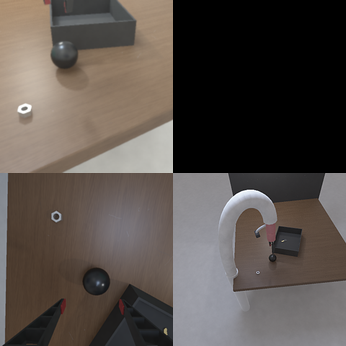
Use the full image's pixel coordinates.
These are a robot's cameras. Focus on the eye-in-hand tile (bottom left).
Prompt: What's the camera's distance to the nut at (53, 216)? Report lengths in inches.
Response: Around 10.2 inches.

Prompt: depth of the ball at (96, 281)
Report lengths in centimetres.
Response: Roughly 22.6 centimetres.

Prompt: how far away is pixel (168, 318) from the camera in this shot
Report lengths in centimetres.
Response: I'd estimate 28.2 centimetres.

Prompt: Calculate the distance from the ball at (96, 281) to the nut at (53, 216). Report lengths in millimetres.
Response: I get 157 millimetres.

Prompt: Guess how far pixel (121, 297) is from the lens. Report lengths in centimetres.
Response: Looks like 27.9 centimetres.

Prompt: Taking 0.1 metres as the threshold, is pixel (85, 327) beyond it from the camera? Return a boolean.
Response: True

